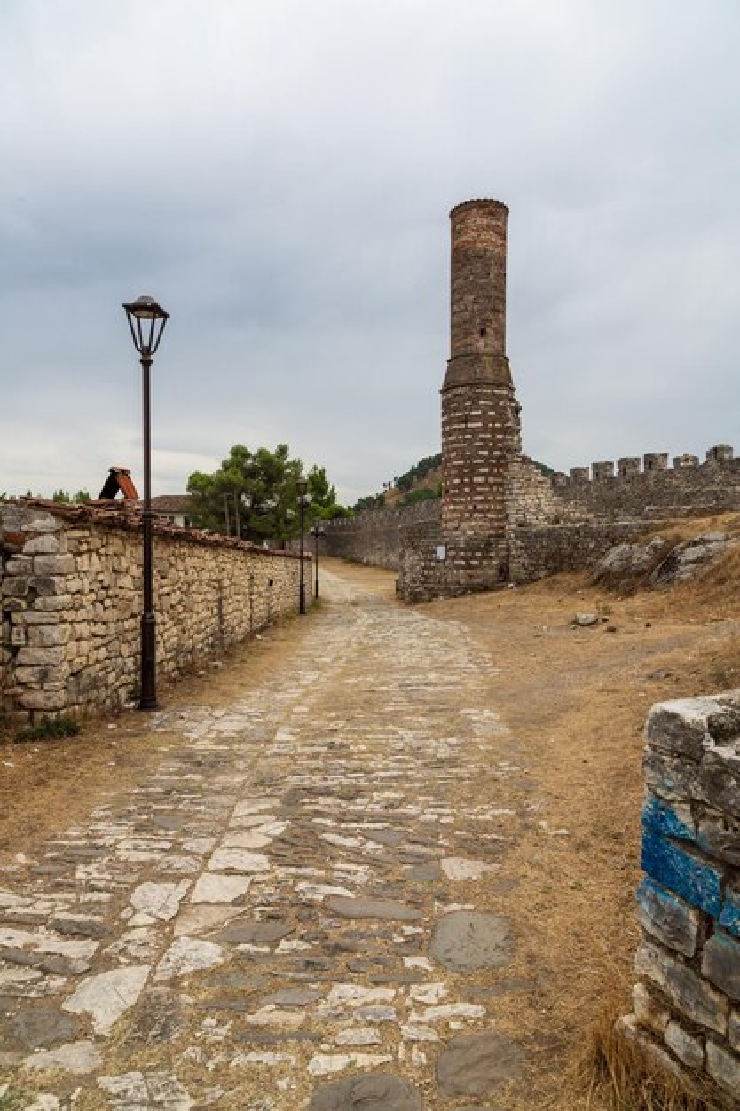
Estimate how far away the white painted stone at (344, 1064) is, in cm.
251.2
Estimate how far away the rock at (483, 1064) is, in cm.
250.2
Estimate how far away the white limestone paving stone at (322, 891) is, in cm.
376.0
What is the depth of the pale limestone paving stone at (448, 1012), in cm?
278.5
